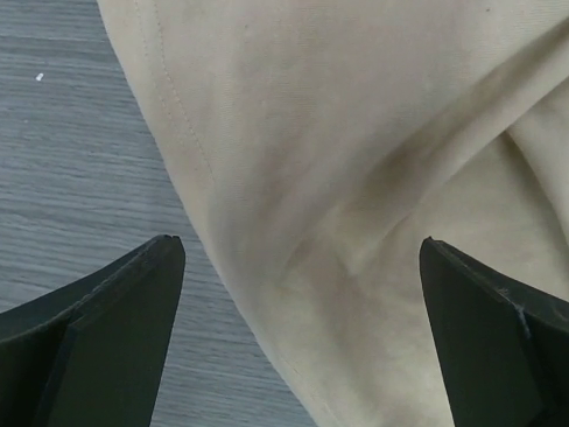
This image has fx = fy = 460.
> What's the depth to the spot at pixel (72, 161)?
0.184 m.
> How far away does the spot at pixel (273, 408) sit from the point where this was shot?
0.190 m.
> Camera-wise, the spot at pixel (189, 274) or the spot at pixel (164, 300), which is closer?
The spot at pixel (164, 300).
> Who's farther from the camera here, the spot at pixel (47, 169) or the spot at pixel (472, 98)?
The spot at pixel (47, 169).
> Determine whether the spot at pixel (188, 394) is located at a distance greater than 0.4 m from the camera. Return a boolean.
False
> what's the real distance the spot at pixel (72, 161) to the spot at pixel (164, 300)
0.081 m.
